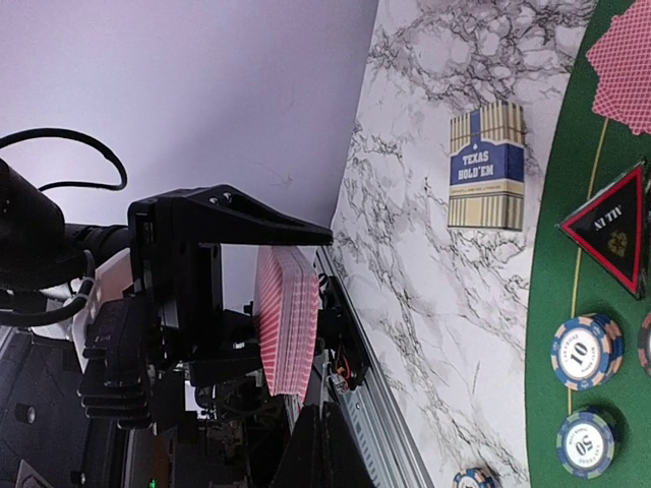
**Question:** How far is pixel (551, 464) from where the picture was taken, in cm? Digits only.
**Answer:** 15.2

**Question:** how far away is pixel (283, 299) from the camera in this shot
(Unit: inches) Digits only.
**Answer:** 5.4

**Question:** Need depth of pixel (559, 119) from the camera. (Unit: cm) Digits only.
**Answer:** 17.4

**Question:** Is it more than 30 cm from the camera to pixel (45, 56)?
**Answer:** yep

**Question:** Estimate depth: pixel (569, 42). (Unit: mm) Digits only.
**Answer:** 158

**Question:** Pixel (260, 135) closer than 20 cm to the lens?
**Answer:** nope

